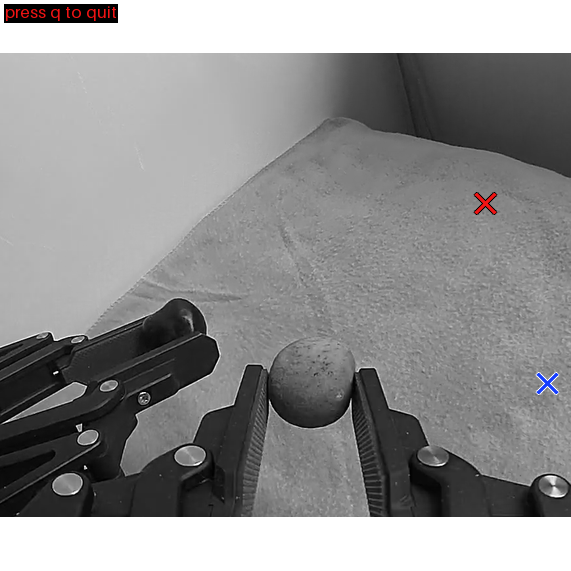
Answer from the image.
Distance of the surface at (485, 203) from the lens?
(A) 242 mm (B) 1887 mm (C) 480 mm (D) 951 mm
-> A
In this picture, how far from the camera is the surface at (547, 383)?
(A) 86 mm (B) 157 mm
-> B
